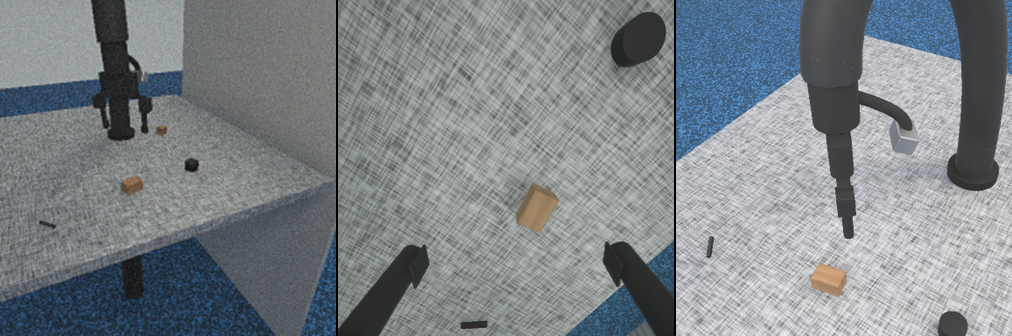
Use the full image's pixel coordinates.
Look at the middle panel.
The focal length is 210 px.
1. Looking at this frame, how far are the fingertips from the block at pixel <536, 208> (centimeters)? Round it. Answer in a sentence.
From the fingertips, the distance to the block at pixel <536, 208> comes to 12 cm.
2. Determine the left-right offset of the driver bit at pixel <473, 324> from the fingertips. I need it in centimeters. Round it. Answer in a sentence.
Laterally, the driver bit at pixel <473, 324> lies away from the gripper tips by 6 cm left.
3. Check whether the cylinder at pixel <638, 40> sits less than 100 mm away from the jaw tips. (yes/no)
No
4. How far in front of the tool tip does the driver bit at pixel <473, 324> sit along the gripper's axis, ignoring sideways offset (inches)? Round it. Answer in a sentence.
The approach-axis offset between the TCP and the driver bit at pixel <473, 324> is 5 in.
